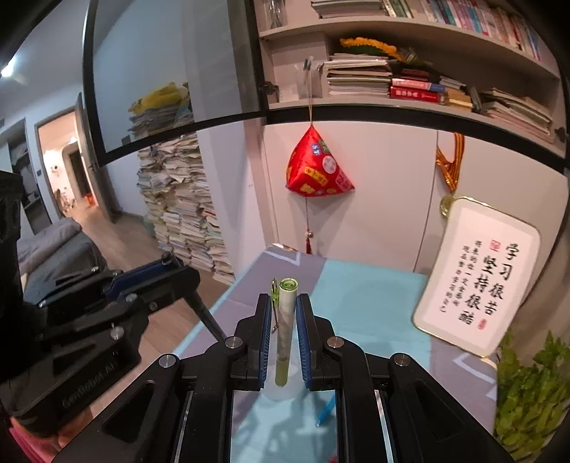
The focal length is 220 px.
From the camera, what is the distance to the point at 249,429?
0.23m

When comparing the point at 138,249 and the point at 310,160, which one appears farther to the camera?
the point at 138,249

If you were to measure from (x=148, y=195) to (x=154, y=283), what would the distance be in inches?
59.44

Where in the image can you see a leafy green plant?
(530, 388)

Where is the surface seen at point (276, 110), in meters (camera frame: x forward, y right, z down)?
(0.601, -0.021, -0.417)

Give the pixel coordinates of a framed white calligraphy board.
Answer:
(477, 278)

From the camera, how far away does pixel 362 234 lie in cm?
67.2

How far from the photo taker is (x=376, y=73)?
16.80 inches

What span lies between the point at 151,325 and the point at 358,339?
3.681 ft

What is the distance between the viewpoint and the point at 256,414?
0.25 m

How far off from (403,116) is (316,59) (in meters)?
0.32

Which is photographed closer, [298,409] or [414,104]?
[298,409]

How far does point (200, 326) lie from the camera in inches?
15.43

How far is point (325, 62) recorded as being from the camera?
1.589ft

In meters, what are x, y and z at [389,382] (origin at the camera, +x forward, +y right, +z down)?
(0.060, 0.038, 0.049)

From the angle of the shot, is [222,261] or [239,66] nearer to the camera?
[239,66]

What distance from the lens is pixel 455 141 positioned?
1.250ft

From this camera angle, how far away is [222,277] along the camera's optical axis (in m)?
1.25

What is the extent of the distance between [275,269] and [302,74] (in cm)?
56.5
